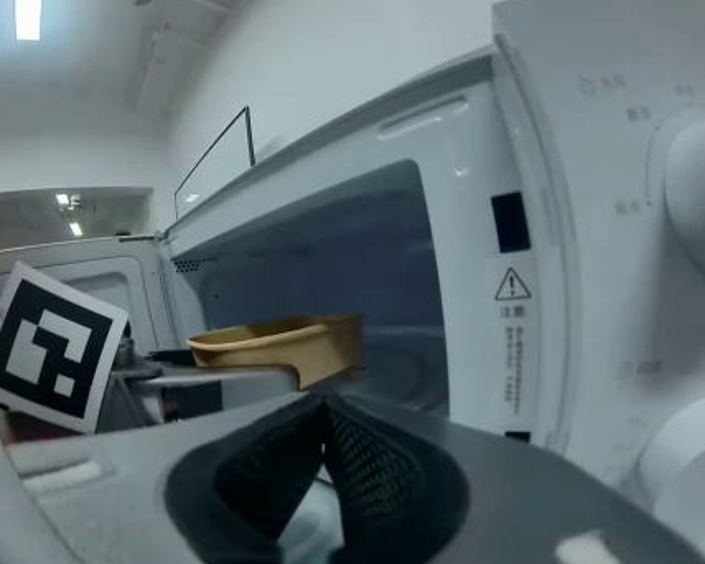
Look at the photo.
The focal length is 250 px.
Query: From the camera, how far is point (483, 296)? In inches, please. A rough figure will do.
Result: 4 inches
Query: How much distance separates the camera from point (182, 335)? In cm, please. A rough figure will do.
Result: 25 centimeters
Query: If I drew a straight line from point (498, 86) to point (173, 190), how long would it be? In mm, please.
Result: 2987 millimeters
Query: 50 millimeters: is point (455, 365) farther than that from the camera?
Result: yes
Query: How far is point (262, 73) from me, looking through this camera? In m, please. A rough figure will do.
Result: 1.06 meters
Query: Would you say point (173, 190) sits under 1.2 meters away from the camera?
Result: no
